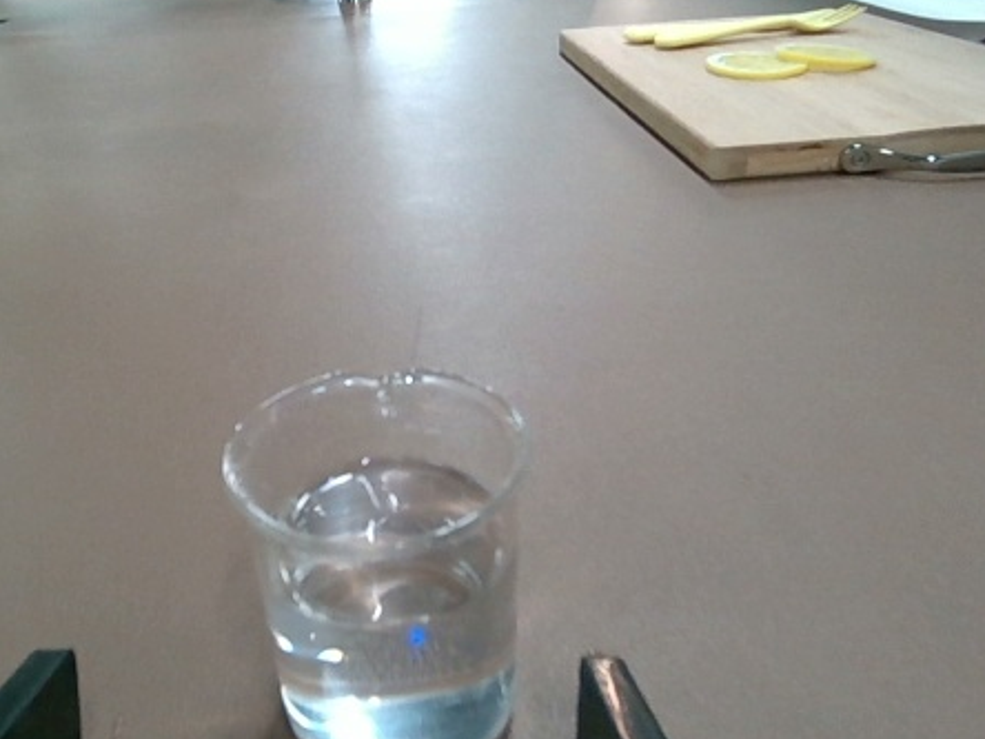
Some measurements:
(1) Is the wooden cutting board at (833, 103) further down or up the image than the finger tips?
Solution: In the image, the wooden cutting board at (833, 103) appears further up.
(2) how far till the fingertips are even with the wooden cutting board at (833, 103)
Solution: Moving straight along its axis, the tool tip reaches the level of the wooden cutting board at (833, 103) after 29.9 cm.
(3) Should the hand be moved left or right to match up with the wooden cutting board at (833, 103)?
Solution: To line up with the wooden cutting board at (833, 103), the gripper must shift right.
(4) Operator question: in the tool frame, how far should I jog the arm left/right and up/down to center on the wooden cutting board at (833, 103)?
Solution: The sideways and vertical offset from the gripper's axis to the wooden cutting board at (833, 103) is 24.3 cm to the right and 16.0 cm up.
